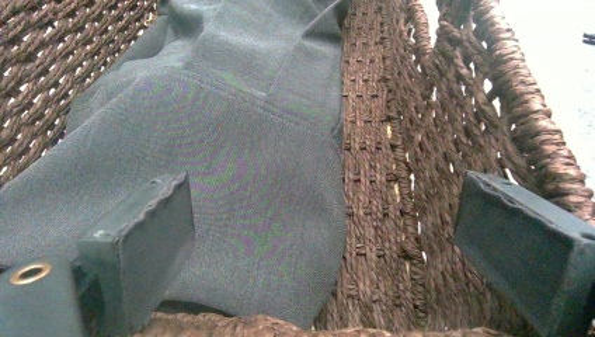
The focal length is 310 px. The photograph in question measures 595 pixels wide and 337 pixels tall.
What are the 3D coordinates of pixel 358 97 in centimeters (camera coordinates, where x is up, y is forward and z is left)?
(6.0, 26.0, -5.3)

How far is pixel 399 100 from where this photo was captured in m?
0.245

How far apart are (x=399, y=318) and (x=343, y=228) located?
6.1 centimetres

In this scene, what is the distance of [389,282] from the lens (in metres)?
0.178

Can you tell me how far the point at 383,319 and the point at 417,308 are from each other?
2.0 cm

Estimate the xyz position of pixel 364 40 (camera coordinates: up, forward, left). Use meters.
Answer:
(0.125, 0.297, -0.066)

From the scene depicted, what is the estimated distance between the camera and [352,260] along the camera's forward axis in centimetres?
18.7

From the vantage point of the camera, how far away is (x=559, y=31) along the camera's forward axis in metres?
0.296

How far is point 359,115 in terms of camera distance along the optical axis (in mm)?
248

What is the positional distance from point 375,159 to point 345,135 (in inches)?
1.21

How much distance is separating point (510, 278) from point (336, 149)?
6.45 inches

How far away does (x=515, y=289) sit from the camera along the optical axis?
0.071m

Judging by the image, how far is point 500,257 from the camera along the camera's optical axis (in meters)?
0.075

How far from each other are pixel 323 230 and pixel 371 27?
22.3cm

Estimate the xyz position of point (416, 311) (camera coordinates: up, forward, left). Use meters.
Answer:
(-0.079, 0.168, -0.066)

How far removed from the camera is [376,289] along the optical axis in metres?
0.176

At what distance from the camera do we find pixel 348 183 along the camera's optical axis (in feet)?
0.711
